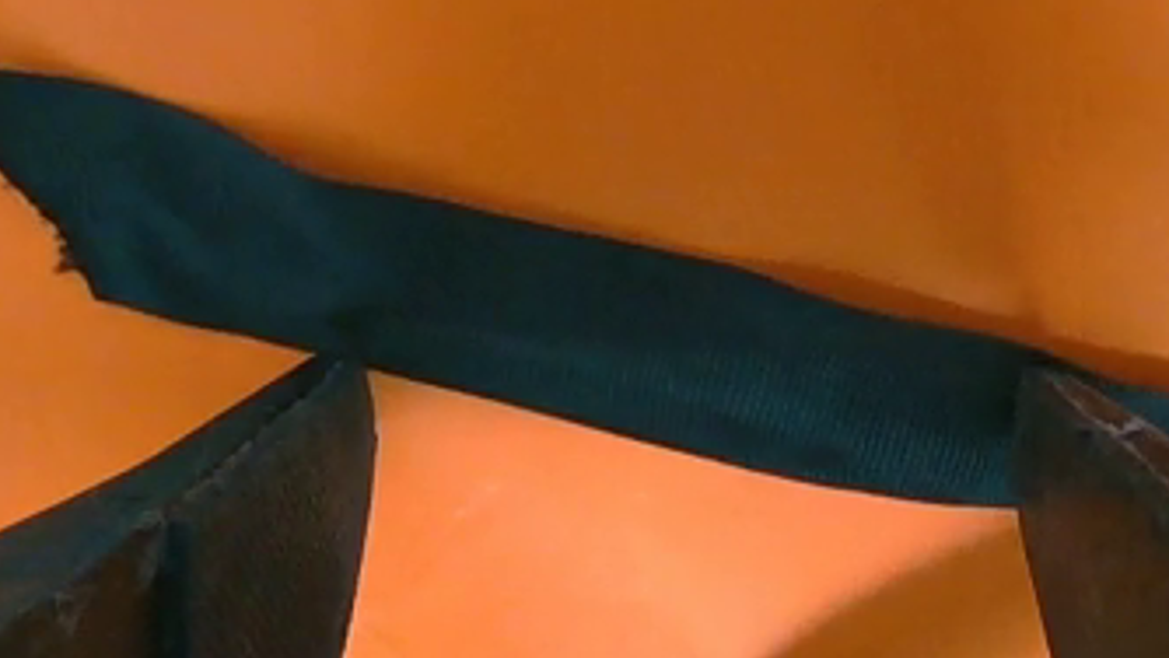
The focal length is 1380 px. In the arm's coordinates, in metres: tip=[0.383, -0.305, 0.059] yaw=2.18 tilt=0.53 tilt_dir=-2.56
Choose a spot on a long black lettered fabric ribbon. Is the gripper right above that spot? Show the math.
Long black lettered fabric ribbon: at (684, 355)
Going straight down, the gripper lands at: (687, 392)
Gap right in the image ≈ -0.001 m
Gap up in the image ≈ 0.007 m
Image right, in the arm's axes = (cos(yaw), sin(yaw)) = (cos(2.18), sin(2.18)) = (-0.572, 0.820)
Image up, in the arm's axes = (-sin(yaw), cos(yaw)) = (-0.820, -0.572)
Move = gap right × image right + gap up × image up = -0.001 × (-0.572, 0.820) + 0.007 × (-0.820, -0.572) = (-0.005, -0.005) m
Goal = tip + move = (0.383, -0.305) + (-0.005, -0.005) = (0.378, -0.310) m
Length of the move = √((-0.005)² + (-0.005)²) = 0.007 m
Lined up (within 0.02 m)? 0.007 < 0.02, so yes
